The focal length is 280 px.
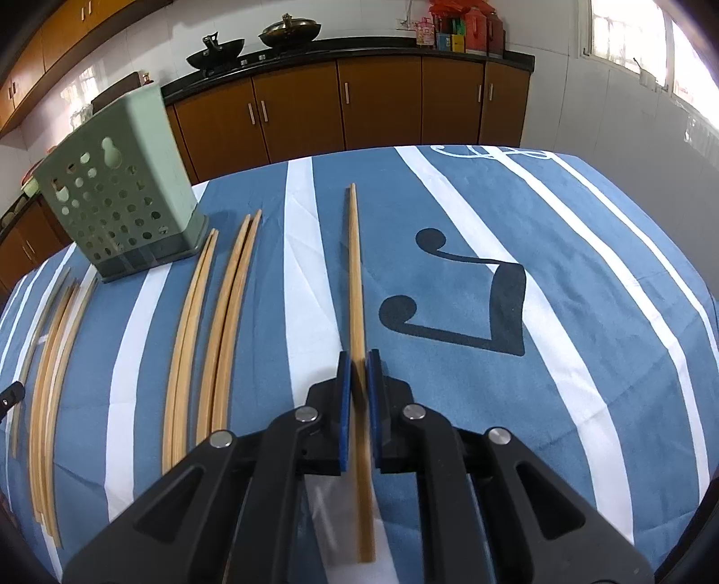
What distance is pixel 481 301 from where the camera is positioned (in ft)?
0.489

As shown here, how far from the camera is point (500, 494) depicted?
0.153ft

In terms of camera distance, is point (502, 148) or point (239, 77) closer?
point (502, 148)

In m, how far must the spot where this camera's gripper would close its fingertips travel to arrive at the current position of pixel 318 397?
0.042

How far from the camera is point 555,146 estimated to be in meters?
1.116

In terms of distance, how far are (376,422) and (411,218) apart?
0.164 metres

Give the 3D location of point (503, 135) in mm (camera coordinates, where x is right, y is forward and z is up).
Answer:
(890, 1315, 958)

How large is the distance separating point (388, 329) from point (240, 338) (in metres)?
0.081

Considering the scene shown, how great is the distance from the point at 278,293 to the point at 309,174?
0.160 metres

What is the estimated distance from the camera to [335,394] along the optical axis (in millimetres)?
90

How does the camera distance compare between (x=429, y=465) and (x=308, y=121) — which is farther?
(x=308, y=121)

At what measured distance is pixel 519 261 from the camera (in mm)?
170

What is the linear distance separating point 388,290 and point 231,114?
48.90 inches

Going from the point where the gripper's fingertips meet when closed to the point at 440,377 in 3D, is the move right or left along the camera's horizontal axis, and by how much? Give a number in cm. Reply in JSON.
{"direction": "right", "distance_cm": 3.8}

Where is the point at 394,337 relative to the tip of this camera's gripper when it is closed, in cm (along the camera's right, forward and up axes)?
(1.7, 0.9, 1.4)

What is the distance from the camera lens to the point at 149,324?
0.151 metres

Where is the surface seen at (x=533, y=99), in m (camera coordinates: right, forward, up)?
(1.044, 1.090, 1.153)

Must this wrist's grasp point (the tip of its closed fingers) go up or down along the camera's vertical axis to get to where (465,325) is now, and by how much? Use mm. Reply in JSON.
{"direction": "up", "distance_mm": 19}

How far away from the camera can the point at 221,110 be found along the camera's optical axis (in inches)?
35.61

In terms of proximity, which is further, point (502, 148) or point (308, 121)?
point (308, 121)

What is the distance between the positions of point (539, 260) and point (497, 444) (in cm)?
15.7

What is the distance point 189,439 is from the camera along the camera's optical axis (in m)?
0.104

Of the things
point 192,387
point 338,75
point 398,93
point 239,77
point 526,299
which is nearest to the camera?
point 192,387

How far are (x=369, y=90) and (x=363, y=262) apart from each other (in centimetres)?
124.2

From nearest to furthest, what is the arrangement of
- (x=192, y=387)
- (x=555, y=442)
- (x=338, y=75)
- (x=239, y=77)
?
1. (x=555, y=442)
2. (x=192, y=387)
3. (x=239, y=77)
4. (x=338, y=75)

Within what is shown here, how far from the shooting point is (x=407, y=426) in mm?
74

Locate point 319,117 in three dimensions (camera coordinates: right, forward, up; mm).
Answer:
(-178, 1073, 801)
